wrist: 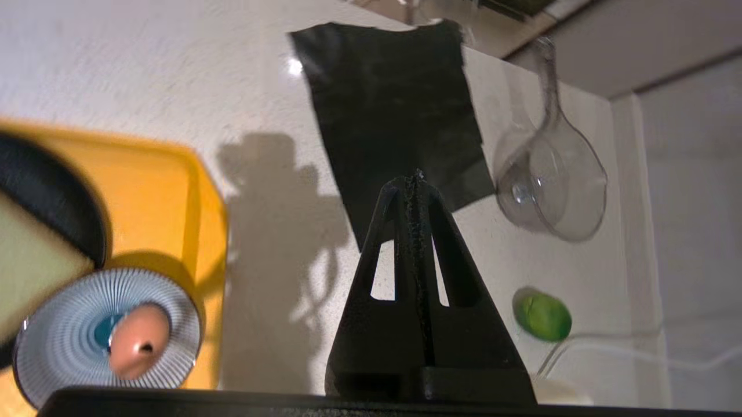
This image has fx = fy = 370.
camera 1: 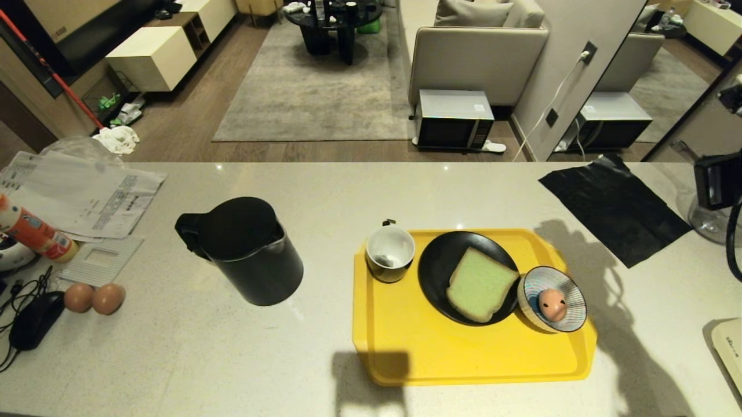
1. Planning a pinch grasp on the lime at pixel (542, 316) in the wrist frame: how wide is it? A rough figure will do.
approximately 9 cm
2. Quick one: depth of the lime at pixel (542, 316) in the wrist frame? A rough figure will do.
approximately 50 cm
